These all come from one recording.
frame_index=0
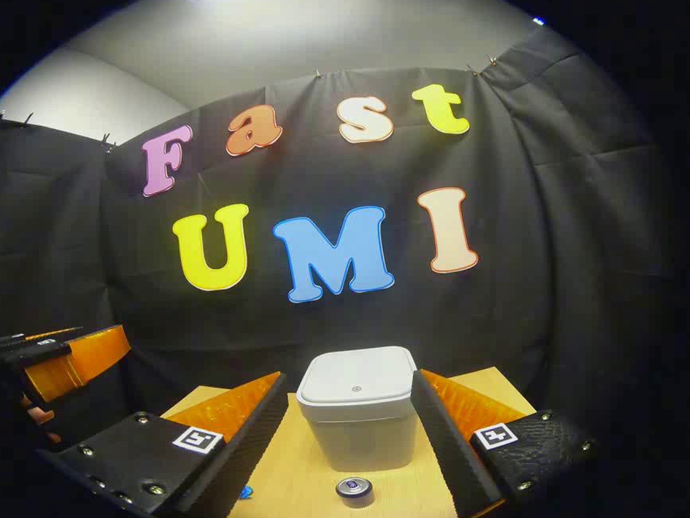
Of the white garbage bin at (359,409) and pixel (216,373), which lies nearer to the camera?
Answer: the white garbage bin at (359,409)
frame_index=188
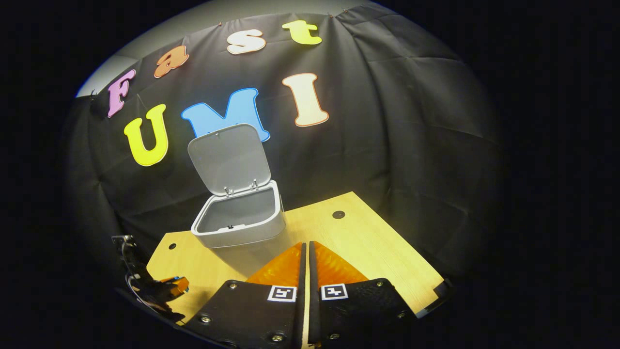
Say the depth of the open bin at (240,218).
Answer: 447 mm
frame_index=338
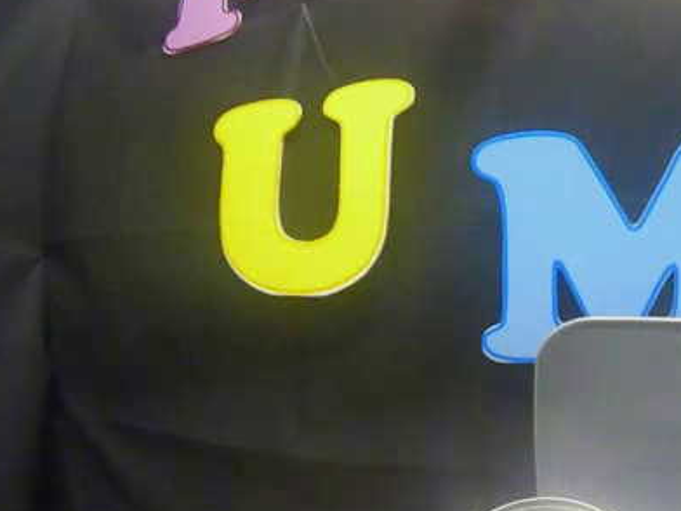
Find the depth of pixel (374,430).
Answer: 672 mm
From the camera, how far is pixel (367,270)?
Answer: 676 mm
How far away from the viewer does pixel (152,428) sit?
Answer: 815 mm
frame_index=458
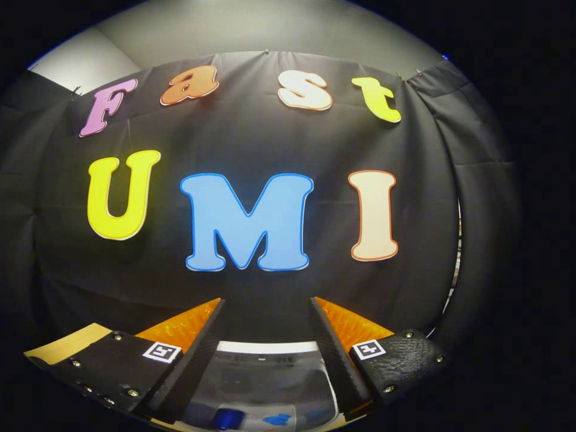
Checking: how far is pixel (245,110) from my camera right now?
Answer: 509 mm
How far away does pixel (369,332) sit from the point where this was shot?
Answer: 86 mm
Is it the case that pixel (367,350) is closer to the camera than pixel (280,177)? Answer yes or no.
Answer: yes
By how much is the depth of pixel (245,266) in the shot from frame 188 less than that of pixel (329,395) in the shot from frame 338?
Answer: 390 mm
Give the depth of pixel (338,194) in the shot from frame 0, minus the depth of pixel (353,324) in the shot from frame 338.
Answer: 111 mm
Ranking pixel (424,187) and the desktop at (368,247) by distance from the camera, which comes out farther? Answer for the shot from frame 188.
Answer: pixel (424,187)
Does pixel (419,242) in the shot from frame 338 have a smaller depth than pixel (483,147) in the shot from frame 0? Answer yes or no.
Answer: yes
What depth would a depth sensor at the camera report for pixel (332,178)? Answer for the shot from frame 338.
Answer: 700 mm
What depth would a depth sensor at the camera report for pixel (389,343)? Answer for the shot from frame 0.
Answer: 793 mm
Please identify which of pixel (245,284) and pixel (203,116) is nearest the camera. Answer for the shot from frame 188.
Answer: pixel (245,284)
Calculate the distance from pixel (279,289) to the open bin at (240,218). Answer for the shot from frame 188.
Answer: 439 mm
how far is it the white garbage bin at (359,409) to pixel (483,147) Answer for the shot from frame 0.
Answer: 1028 mm
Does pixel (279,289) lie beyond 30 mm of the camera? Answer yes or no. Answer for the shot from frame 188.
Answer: yes
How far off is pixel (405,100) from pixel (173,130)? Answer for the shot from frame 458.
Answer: 988 mm
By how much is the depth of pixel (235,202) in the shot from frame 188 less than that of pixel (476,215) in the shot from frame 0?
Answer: 384 mm
